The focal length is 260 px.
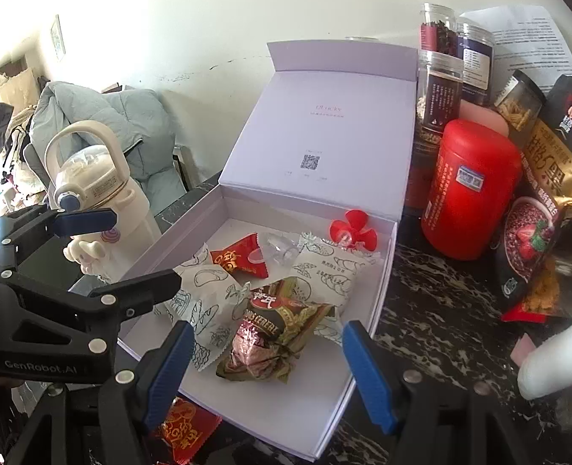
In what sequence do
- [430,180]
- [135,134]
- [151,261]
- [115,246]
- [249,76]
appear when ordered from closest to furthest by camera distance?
1. [115,246]
2. [151,261]
3. [430,180]
4. [249,76]
5. [135,134]

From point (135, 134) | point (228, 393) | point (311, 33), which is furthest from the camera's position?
point (135, 134)

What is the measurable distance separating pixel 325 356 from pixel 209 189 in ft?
1.10

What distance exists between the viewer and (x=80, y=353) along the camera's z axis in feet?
0.20

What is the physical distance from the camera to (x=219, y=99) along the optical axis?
653 mm

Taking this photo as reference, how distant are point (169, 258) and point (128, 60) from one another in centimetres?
99.4

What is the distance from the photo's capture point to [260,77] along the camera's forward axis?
541mm

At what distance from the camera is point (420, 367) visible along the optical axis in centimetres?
18.9

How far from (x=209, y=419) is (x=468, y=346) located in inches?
9.82

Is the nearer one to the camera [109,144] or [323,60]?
[109,144]

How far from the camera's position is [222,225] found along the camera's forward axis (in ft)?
1.14

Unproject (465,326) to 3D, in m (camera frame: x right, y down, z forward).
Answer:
(0.190, 0.092, 0.211)

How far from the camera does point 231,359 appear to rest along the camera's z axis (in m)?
0.19

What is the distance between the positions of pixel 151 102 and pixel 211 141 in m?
0.28

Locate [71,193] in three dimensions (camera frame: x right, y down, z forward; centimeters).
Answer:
(-19.1, -4.0, 17.4)

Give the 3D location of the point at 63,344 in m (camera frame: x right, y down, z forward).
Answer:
(-0.085, 0.041, 0.065)

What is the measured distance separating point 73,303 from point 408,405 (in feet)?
0.43

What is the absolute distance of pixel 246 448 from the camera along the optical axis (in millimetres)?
148

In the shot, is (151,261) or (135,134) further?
(135,134)

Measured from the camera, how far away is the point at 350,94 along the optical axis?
31.4 centimetres

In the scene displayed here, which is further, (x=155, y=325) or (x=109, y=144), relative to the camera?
(x=155, y=325)

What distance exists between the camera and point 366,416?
163 mm

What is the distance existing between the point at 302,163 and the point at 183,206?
21.6cm
